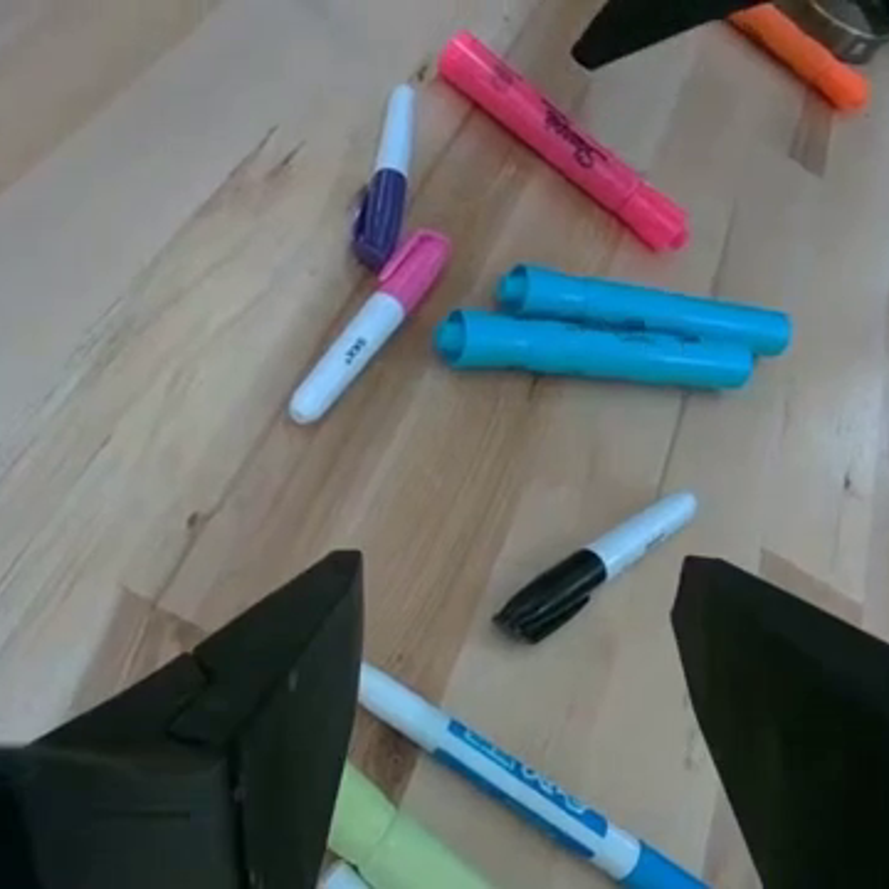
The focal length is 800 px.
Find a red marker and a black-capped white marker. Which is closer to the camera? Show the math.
Red marker: pixel (477, 72), depth ≈ 31.4 cm
Black-capped white marker: pixel (554, 593), depth ≈ 22.7 cm
Comparison: 22.7 < 31.4
Answer: black-capped white marker
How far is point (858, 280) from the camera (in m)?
0.378
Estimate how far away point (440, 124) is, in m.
0.311
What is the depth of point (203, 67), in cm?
27.7
